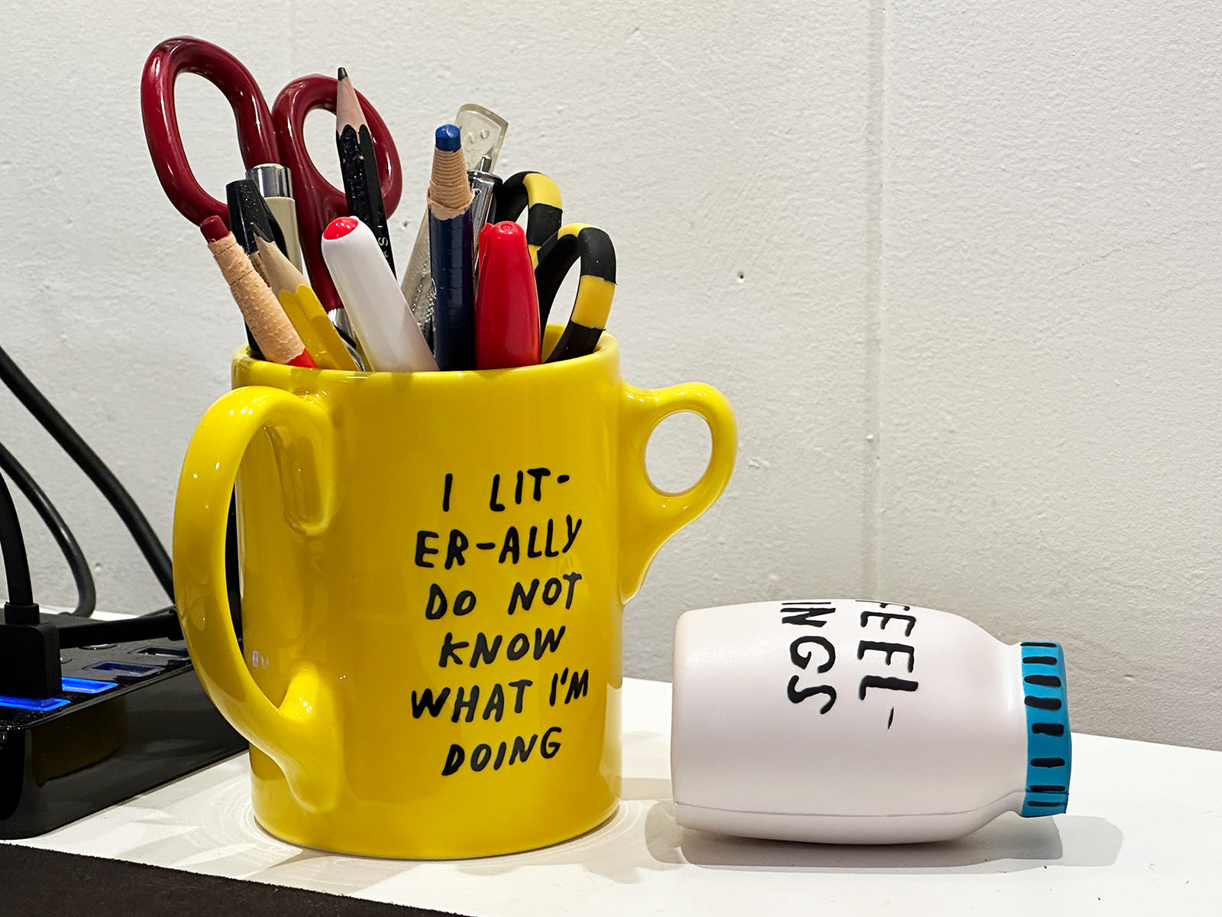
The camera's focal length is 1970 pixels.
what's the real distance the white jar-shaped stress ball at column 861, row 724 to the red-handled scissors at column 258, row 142 Around 20.2 cm.
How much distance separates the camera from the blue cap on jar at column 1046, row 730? Around 44.3 cm.
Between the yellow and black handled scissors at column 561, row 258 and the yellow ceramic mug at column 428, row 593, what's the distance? Around 8.5 cm.
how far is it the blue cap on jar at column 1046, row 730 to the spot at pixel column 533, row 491 Around 12.7 cm.
